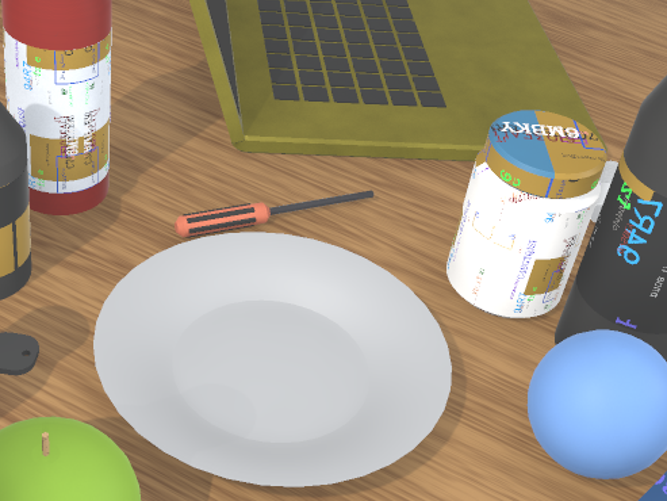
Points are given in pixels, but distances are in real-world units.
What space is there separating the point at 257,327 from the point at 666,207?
0.200 m

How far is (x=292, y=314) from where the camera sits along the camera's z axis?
0.573m

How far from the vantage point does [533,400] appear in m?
0.506

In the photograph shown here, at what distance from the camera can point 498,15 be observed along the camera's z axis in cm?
84.3

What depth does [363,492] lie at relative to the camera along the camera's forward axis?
49.6 cm

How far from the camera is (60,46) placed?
1.801 feet

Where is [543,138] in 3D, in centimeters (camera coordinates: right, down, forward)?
(10.2, -5.4, 56.3)

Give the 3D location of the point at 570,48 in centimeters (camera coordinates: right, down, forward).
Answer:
(17.3, -14.8, 84.6)

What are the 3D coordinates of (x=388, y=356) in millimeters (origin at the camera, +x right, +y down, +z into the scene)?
(27, 52, 552)

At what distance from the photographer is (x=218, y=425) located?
1.667 ft

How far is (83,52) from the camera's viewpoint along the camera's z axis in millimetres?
556

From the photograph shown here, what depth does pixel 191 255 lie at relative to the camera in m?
0.577

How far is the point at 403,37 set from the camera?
79.6 centimetres
